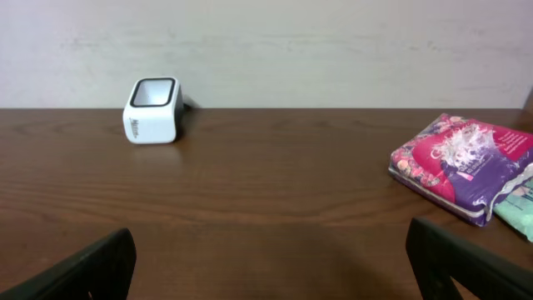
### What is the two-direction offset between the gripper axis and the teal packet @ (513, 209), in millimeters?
282 mm right, 118 mm down.

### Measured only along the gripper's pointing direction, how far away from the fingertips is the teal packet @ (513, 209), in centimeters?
Roughly 17.9 cm.

